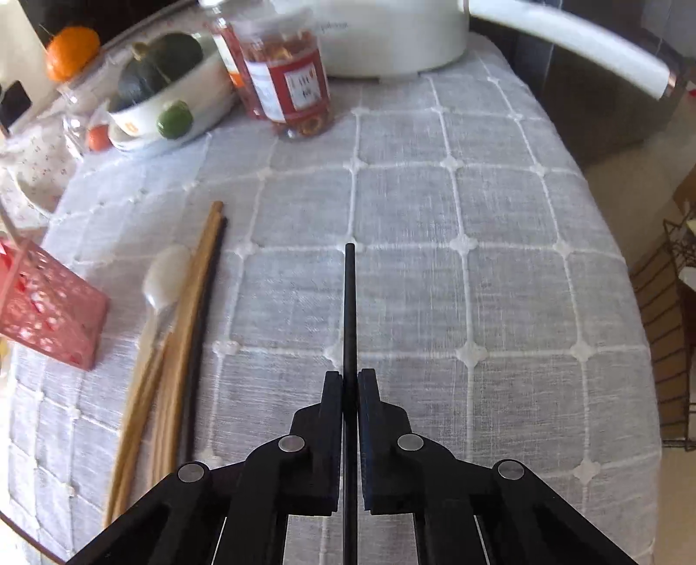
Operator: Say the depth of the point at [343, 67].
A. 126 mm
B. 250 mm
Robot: B. 250 mm
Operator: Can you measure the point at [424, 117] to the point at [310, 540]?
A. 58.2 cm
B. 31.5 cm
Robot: B. 31.5 cm
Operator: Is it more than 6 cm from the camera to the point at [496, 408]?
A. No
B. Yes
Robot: B. Yes
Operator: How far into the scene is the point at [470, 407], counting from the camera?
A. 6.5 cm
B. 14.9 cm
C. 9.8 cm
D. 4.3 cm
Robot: B. 14.9 cm
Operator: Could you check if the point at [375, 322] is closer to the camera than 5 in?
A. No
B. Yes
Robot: A. No
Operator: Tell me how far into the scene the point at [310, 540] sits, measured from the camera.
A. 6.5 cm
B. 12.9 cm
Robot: B. 12.9 cm
